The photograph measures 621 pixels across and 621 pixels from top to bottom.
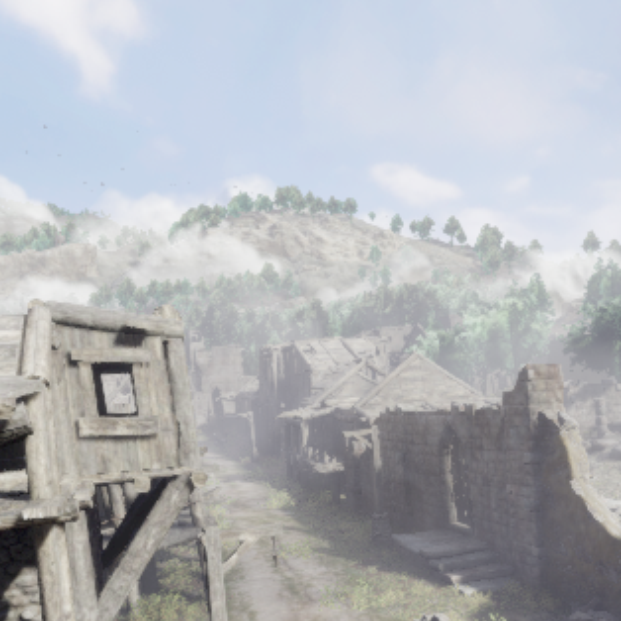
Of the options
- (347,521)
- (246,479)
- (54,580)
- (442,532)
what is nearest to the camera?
(54,580)

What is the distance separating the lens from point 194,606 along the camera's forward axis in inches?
745

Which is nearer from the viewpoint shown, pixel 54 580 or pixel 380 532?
pixel 54 580

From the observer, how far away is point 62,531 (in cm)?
836

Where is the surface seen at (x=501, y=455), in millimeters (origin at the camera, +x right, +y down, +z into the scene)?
(6320, 4973, 20820)

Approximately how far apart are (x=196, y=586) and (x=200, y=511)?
142 inches

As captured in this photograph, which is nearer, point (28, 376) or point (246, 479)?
point (28, 376)

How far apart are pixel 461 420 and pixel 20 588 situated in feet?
54.8

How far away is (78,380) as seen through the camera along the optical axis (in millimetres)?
10824

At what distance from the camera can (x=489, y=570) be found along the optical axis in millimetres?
19853

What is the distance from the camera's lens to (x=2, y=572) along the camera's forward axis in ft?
32.3

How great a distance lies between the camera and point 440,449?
80.5 ft

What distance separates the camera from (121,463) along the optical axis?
10.8m

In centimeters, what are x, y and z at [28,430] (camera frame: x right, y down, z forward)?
(-384, 167, 830)

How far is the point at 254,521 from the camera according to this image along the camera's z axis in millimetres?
30225

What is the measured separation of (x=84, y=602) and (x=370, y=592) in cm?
1172

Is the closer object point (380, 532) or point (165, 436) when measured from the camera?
point (165, 436)

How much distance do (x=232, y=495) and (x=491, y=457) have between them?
71.7ft

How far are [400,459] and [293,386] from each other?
113 ft

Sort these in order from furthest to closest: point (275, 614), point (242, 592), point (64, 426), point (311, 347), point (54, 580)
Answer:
1. point (311, 347)
2. point (242, 592)
3. point (275, 614)
4. point (64, 426)
5. point (54, 580)

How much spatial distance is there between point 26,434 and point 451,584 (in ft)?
50.9

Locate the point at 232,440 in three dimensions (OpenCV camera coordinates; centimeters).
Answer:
(-941, 1587, 7366)

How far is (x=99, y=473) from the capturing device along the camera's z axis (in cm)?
1081
